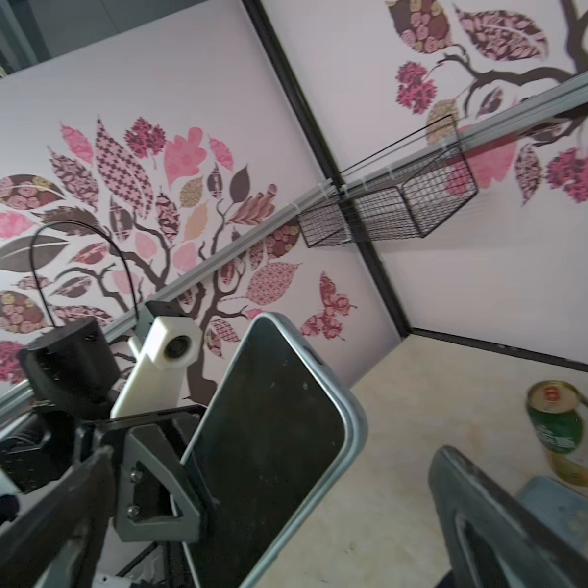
[request] Is the light grey phone case at pixel x=345, y=403 right or left of the gripper's fingertips from this viewpoint? Return JSON.
[reply] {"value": "right"}
[request] Hey, if I nudge the gripper 0.1 metres forward, are the fingertips going to end up short of the bare phone? Return JSON.
[reply] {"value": false}
